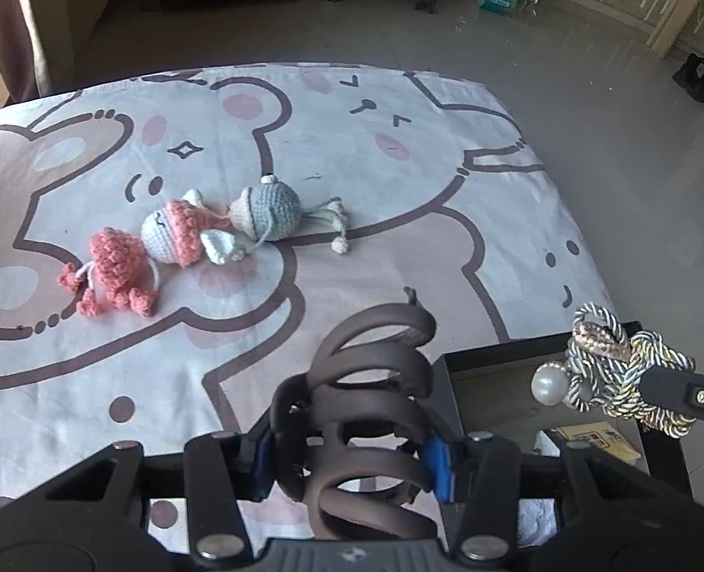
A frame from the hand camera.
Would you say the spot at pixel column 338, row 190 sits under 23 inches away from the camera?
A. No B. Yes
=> B
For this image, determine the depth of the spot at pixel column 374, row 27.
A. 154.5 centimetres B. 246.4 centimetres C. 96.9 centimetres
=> C
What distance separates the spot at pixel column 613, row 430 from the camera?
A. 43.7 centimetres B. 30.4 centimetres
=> B
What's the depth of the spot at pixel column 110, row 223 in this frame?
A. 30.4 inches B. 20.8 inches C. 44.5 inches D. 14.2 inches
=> D
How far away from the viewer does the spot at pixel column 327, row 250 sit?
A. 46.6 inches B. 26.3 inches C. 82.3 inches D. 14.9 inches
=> D
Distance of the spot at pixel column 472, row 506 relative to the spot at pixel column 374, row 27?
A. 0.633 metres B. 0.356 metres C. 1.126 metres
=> C
